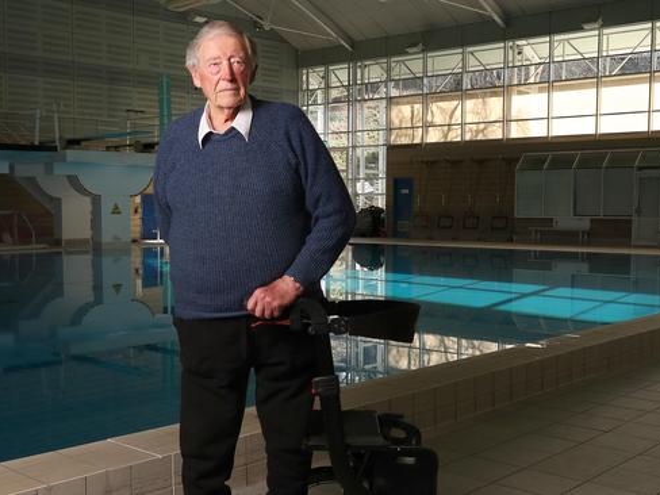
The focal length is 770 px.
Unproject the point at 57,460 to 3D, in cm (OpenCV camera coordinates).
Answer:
(-94, 74, 266)

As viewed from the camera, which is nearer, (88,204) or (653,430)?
(653,430)

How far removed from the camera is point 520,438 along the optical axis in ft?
11.6

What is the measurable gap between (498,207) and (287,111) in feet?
71.8

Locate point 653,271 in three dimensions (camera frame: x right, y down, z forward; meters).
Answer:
(5.77, 0.42, 13.75)

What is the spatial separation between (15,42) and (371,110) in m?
11.3

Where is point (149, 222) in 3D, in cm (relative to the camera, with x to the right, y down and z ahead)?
(-583, -81, 2490)

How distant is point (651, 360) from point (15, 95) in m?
19.8

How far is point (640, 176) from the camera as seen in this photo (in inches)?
795

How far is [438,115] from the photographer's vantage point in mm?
24584

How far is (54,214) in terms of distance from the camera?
2082 cm

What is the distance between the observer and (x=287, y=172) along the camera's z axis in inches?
70.2

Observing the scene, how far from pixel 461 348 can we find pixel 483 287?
4.77 m

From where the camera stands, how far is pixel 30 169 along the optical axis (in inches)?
743

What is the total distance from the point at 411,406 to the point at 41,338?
4782mm

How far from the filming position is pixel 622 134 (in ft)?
69.3

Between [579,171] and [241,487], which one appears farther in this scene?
[579,171]

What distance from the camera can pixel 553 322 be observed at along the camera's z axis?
26.4 ft

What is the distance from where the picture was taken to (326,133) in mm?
27343

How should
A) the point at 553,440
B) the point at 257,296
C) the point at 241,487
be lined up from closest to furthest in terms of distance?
the point at 257,296
the point at 241,487
the point at 553,440

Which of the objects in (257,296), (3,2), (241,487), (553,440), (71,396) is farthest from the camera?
(3,2)

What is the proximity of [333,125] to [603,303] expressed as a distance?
61.6 feet

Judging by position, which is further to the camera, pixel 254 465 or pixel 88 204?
pixel 88 204
